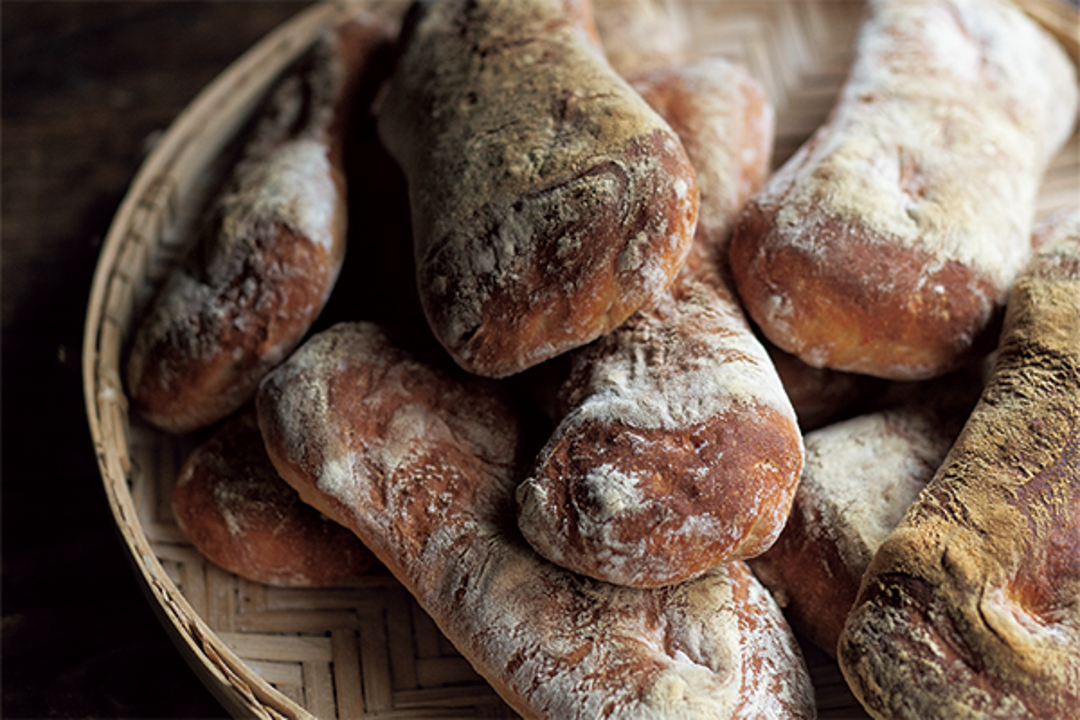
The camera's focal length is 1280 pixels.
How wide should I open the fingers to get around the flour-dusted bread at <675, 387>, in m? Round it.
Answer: around 0.06 m
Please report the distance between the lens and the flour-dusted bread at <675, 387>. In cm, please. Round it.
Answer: around 37 cm
